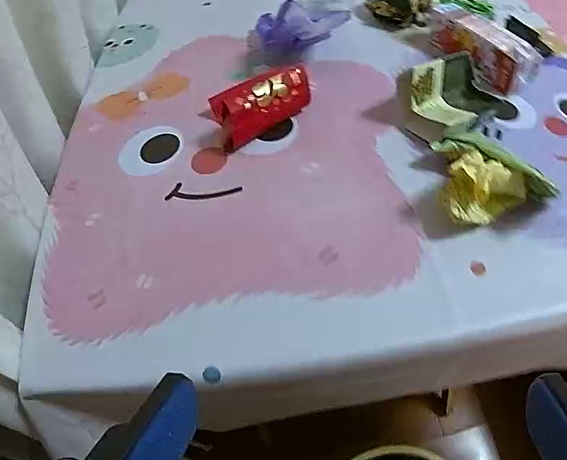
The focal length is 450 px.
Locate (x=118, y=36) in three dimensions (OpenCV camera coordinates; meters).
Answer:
(-0.249, -0.281, 0.584)

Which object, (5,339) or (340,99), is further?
(340,99)

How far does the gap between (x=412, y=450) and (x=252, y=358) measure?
1.472 feet

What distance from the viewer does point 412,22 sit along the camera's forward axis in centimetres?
53.3

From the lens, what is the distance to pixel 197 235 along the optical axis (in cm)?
36.2

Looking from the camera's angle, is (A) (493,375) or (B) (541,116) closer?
(A) (493,375)

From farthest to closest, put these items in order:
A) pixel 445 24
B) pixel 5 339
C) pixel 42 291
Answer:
pixel 445 24 > pixel 42 291 > pixel 5 339

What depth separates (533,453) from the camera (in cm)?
76.4

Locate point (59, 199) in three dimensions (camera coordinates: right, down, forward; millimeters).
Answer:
(-221, -32, 402)

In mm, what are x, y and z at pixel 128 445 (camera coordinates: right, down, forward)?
(-34, 44, 83)

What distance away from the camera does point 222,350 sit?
303 millimetres

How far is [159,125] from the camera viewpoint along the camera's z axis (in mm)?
448

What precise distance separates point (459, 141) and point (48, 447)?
0.461 m

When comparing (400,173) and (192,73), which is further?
(192,73)

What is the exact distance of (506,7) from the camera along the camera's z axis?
586mm

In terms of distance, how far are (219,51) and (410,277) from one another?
37.2cm

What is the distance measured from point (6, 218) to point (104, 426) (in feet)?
0.659

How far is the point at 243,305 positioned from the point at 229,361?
0.043m

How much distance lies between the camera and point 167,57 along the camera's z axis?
529 mm

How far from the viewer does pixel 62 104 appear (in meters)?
0.492

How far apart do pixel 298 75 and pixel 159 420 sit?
1.220ft

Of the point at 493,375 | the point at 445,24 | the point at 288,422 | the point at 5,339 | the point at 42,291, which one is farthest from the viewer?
the point at 288,422

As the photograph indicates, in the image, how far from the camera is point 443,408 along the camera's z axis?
85.0cm
